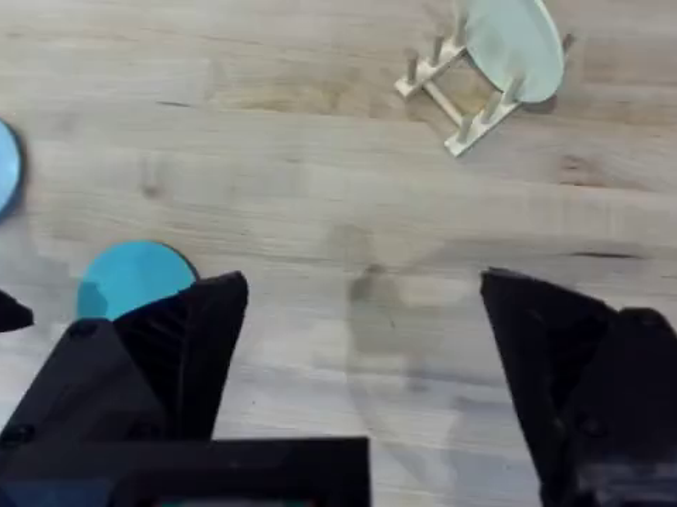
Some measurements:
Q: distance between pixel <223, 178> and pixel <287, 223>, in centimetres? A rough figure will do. 7 centimetres.
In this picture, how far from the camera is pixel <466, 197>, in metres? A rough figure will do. 0.45 metres.
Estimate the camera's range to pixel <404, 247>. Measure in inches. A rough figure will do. 18 inches.
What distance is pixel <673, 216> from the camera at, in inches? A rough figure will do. 17 inches.
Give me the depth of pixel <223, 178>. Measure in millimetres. 475 millimetres.
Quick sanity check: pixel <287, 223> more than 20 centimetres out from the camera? Yes.
